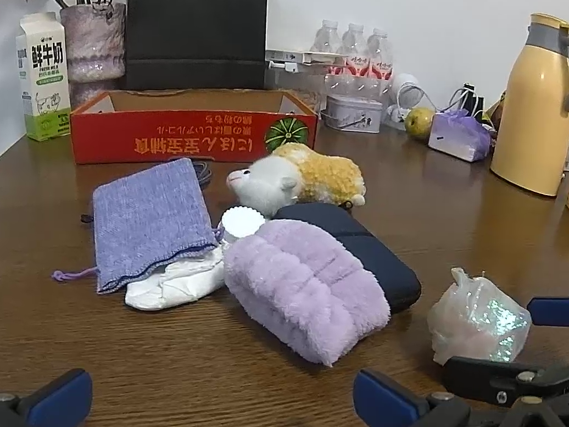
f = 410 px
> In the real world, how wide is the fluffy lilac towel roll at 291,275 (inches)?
~3.4 in.
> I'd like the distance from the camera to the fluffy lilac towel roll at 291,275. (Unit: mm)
~218 mm.
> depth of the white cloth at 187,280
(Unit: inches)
~10.6 in.
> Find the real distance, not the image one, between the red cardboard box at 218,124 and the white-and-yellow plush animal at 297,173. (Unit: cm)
~17.2 cm.
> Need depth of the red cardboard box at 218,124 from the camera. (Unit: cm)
~49.1 cm.
